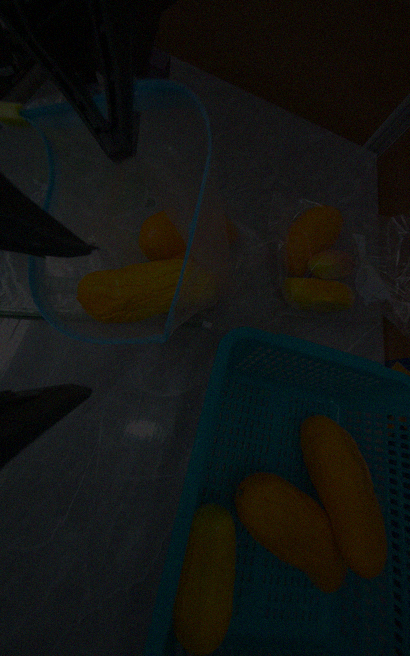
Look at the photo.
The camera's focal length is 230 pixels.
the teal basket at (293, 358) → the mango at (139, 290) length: 18.7 centimetres.
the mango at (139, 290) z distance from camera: 20.0 centimetres.
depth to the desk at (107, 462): 27.6 centimetres.
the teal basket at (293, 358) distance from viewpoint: 28.2 centimetres.
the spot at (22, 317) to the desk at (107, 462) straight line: 21.0 centimetres.
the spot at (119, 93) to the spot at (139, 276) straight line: 11.5 centimetres.
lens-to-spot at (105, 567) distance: 24.9 centimetres.
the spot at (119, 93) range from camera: 11.7 centimetres.
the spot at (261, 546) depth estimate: 28.6 centimetres.
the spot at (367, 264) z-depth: 38.8 centimetres.
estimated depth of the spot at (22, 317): 30.0 centimetres.
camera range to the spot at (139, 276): 20.2 centimetres.
